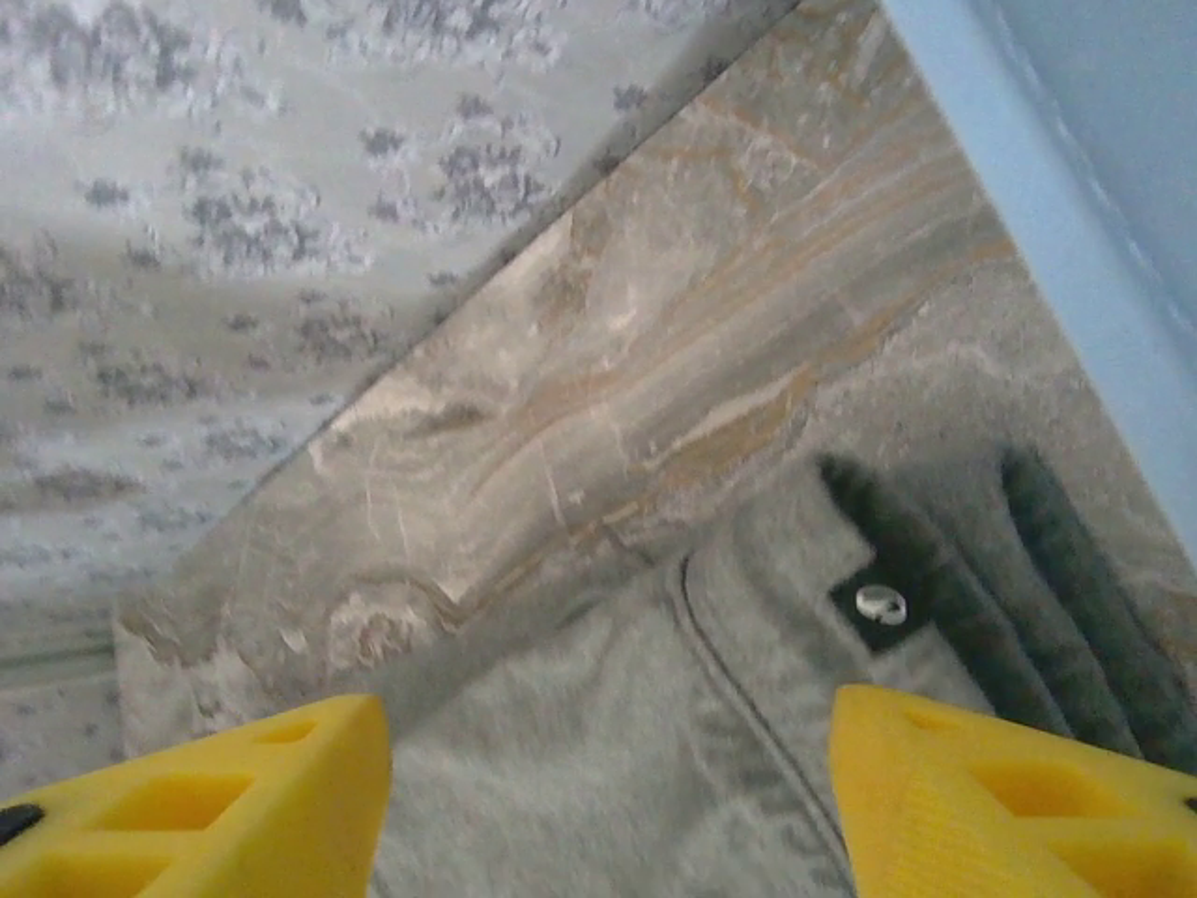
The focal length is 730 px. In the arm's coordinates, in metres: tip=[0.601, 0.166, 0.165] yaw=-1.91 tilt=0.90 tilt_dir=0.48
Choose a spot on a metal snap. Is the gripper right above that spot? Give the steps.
Metal snap: at (878, 603)
Going straight down, the gripper lands at: (867, 649)
Error right in the image ≈ 0.002 m
Error up in the image ≈ 0.009 m
Image right, in the arm's axes = (cos(yaw), sin(yaw)) = (cos(-1.91), sin(-1.91)) = (-0.333, -0.943)
Image up, in the arm's axes = (-sin(yaw), cos(yaw)) = (0.943, -0.333)
Move = error right × image right + error up × image up = 0.002 × (-0.333, -0.943) + 0.009 × (0.943, -0.333) = (0.008, -0.005) m
Goal = tip + move = (0.601, 0.166) + (0.008, -0.005) = (0.609, 0.161) m
Length of the move = √(0.008² + (-0.005)²) = 0.009 m
Lined up (within 0.02 m)? 0.009 < 0.02, so yes
